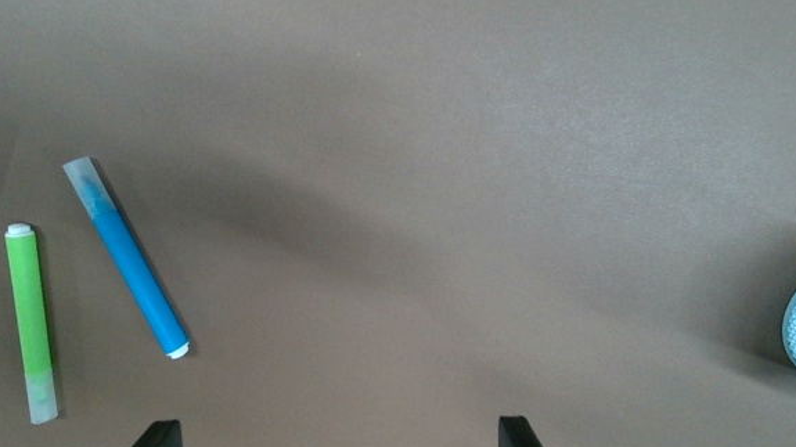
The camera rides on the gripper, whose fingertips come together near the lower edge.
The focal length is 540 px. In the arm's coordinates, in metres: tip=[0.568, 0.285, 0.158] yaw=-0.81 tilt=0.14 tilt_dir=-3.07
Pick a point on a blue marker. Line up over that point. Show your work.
Blue marker: at (79, 169)
Where the gripper would land: (379, 274)
Error right in the image ≈ -0.172 m
Error up in the image ≈ 0.064 m
Image right, in the arm's axes = (cos(yaw), sin(yaw)) = (cos(-0.81), sin(-0.81)) = (0.689, -0.724)
Image up, in the arm's axes = (-sin(yaw), cos(yaw)) = (0.724, 0.689)
Move = error right · image right + error up · image up = -0.172 · (0.689, -0.724) + 0.064 · (0.724, 0.689) = (-0.072, 0.169) m
Goal = tip + move = (0.568, 0.285) + (-0.072, 0.169) = (0.496, 0.454) m
Length of the move = √((-0.072)² + 0.169²) = 0.184 m
Lined up before moving (within 0.02 m)? 0.184 ≥ 0.02, so no
